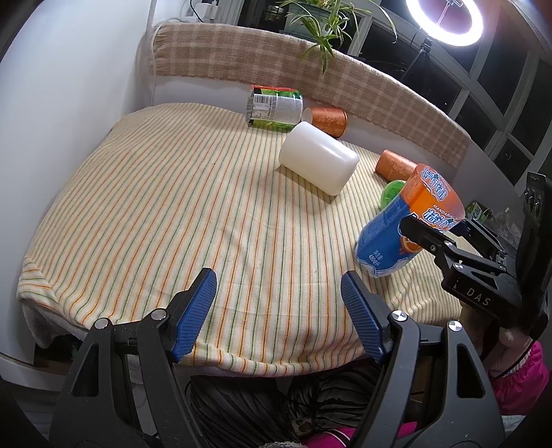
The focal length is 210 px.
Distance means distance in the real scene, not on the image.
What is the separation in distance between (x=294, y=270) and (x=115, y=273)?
166 mm

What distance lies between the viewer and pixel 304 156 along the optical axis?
0.852ft

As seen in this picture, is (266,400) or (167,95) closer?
(266,400)

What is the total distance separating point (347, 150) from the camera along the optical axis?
255 millimetres

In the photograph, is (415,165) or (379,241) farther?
(415,165)

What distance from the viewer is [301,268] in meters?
0.202

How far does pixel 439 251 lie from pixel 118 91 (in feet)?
1.779

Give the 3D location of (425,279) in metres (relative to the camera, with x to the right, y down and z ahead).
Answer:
(0.210, 0.086, 0.237)

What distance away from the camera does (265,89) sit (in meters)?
0.331

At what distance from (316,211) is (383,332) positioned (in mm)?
207

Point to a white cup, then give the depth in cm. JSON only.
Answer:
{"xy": [317, 159], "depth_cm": 25.4}

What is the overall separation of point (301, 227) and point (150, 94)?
0.475 metres

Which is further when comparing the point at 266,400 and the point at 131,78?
the point at 131,78

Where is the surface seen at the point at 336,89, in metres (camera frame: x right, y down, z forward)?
(0.132, -0.285, 0.396)

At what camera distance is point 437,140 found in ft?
1.485

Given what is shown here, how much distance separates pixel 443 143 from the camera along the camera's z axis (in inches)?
17.94

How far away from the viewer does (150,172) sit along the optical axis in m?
0.226

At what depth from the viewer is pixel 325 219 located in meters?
0.259
